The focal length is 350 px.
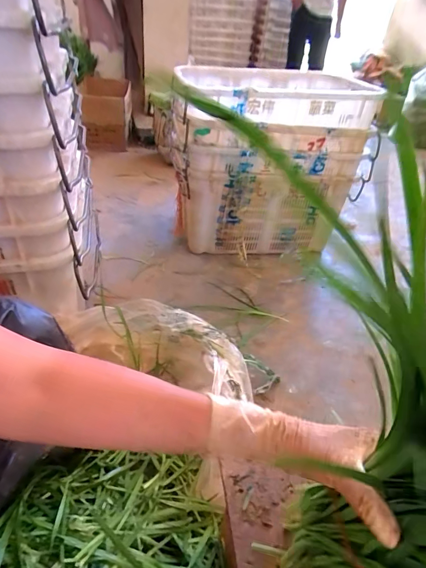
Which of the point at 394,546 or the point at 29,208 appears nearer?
the point at 394,546

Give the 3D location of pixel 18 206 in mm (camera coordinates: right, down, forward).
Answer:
(-353, -140, 641)

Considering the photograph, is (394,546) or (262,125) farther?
(262,125)

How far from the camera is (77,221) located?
2.293ft

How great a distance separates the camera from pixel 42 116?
1.872 feet

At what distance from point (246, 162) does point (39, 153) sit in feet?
2.612

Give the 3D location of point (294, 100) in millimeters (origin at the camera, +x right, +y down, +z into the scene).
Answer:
(275, -617, 1187)

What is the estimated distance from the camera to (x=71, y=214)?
27.05 inches

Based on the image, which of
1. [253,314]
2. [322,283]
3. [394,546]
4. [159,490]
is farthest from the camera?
[322,283]

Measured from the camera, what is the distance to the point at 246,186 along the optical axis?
4.180 feet

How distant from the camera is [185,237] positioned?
1.506 m

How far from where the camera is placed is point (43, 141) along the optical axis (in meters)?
0.597

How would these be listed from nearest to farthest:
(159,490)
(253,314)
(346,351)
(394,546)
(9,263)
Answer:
(394,546), (159,490), (9,263), (346,351), (253,314)

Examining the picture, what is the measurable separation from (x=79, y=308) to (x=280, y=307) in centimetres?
68.5

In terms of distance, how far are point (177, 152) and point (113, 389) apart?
1104 mm

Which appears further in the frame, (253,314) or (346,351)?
(253,314)

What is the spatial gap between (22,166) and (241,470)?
59.7 cm

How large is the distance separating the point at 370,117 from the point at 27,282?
1.292m

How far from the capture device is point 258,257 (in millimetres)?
1517

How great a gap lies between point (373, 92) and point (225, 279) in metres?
0.860

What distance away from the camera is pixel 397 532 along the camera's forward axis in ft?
0.775

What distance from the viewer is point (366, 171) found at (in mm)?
1421

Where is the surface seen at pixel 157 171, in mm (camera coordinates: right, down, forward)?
(-343, -690, 2172)
